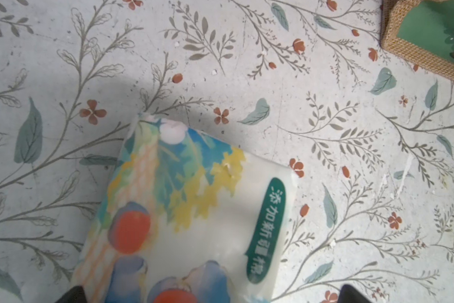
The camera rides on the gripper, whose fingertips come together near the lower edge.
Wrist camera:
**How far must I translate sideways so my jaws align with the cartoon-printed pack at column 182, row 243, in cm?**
1.2 cm to the left

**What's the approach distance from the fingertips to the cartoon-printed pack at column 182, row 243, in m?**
around 0.017 m

